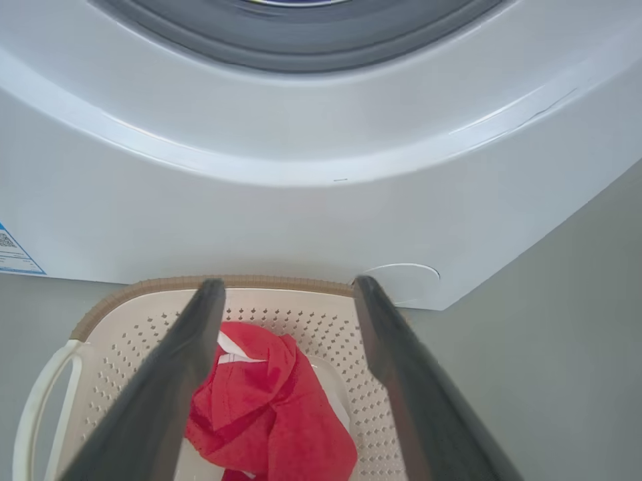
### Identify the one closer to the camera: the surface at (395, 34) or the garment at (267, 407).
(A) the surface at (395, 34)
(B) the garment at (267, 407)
A

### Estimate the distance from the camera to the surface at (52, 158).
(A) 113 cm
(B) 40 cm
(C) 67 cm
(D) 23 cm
D

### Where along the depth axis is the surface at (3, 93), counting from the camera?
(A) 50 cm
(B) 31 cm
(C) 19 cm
C

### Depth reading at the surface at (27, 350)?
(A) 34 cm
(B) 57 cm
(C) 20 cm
A

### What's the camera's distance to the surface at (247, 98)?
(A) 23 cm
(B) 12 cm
A

